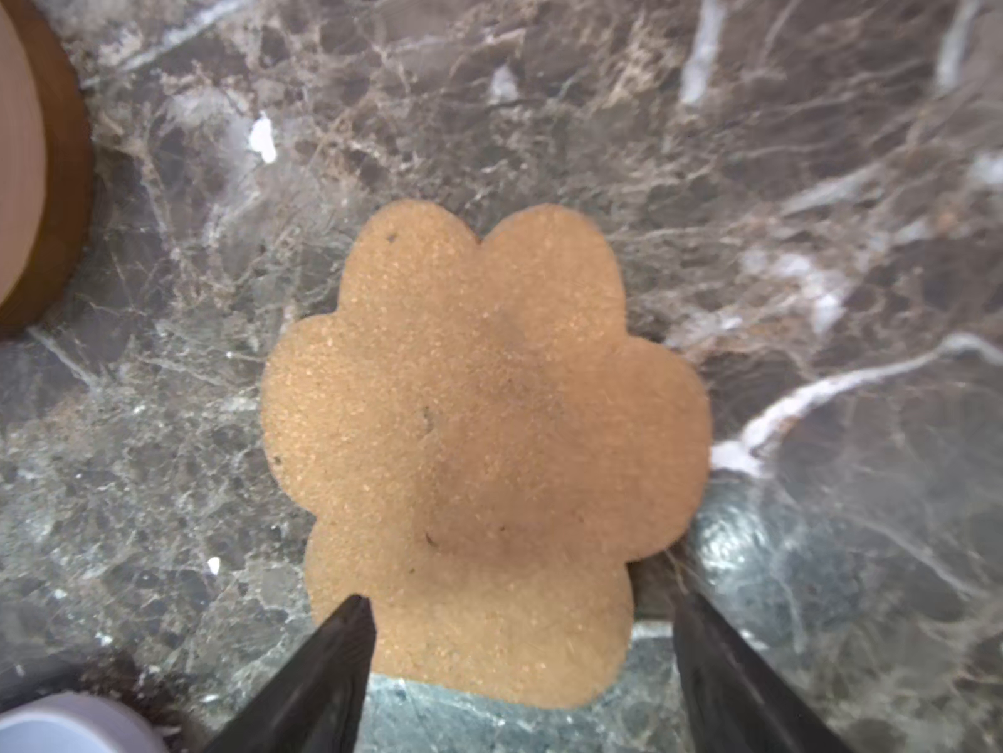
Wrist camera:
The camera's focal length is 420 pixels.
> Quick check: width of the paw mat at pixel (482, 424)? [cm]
11.8 cm
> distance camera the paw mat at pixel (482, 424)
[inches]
4.3 in
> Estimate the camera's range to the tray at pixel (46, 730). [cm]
14.1 cm
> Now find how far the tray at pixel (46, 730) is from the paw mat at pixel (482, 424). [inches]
7.1 in
